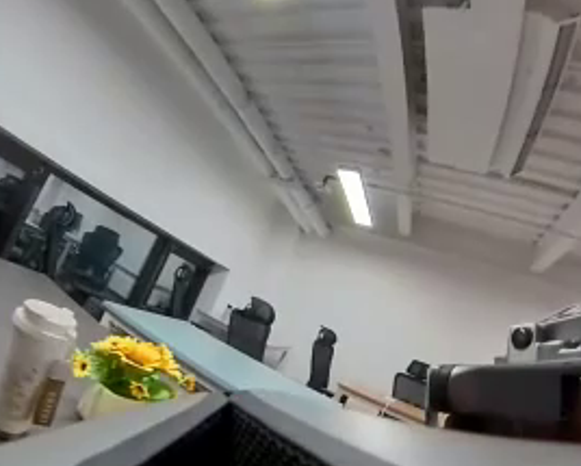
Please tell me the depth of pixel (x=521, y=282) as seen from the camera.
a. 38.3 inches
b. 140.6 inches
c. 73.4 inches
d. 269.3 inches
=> b
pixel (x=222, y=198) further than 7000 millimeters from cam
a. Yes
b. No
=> b
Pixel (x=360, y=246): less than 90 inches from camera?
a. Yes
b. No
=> b
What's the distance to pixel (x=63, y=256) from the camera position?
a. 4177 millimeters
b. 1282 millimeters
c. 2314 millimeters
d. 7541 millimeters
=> c
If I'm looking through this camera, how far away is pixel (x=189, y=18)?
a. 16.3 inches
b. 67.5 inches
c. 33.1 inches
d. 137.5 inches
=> b
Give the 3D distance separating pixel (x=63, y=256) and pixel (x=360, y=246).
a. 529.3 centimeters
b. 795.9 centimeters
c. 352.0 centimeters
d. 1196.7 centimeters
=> c
